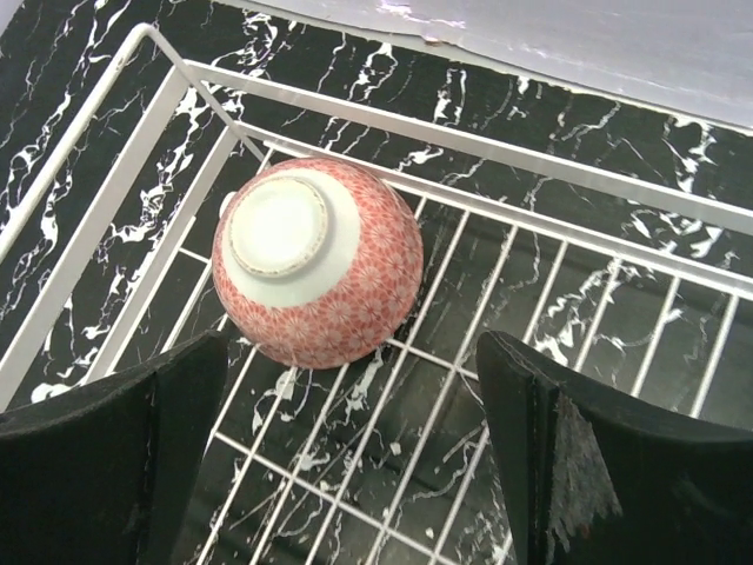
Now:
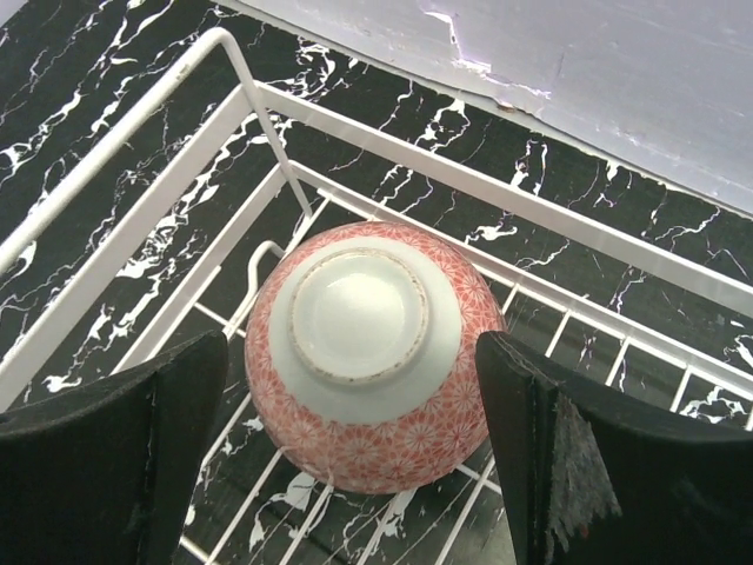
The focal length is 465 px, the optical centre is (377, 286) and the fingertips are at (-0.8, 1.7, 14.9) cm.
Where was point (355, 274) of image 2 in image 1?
[272, 196]
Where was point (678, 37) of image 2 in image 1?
out of view
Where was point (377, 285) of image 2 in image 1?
[288, 201]
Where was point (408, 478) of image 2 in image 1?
[344, 349]
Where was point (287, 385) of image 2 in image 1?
[238, 287]
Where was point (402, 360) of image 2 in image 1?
[310, 253]
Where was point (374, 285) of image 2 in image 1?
[287, 201]
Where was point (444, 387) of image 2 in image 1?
[350, 272]
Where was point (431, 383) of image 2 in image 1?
[338, 269]
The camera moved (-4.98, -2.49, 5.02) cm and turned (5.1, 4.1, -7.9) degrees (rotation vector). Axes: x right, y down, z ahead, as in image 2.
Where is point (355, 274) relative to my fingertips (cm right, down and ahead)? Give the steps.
Match in image 1: (272, 196)
Lens distortion: small
Corrected for the turn = (272, 196) rotated by (-5.1, -4.1, 7.9) degrees = (249, 221)
Parallax in x = 249 − 355 = -106 px
Pixels from centre = 249 − 377 = -128 px
Depth = (focal length × move right − pixels from centre × move ahead) / parallax = (465 × (-4.98) − (-128) × 5.02) / (-106) = (-2315.7 − (-642.56)) / (-106) = -1673.14 / (-106) = 15.8 cm
Right of the camera = (x − centre x) × depth / focal length = (355 − 377) × 15.8 / 465 = -0.7 cm
Down from the camera = (y − centre y) × depth / focal length = (274 − 286) × 15.8 / 465 = -0.4 cm
From the fingertips = (right, down, depth) − fingertips = (-0.7, -0.4, 15.8) − (-0.8, 1.7, 14.9) = (0.1, -2.1, 0.9) cm
Would the fingertips close on that exact spot? no
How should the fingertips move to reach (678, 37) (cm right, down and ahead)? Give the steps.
Match in image 1: out of view, so can't triangulate
Depth by eye ≈ 22.3 cm
Right of the camera ≈ 14.7 cm
Down from the camera ≈ -12.2 cm
From the fingertips = (right, down, depth) − fingertips = (14.7, -12.2, 22.3) − (-0.8, 1.7, 14.9) = (15.5, -13.9, 7.4) cm
Would the fingertips close on that exact spot? no
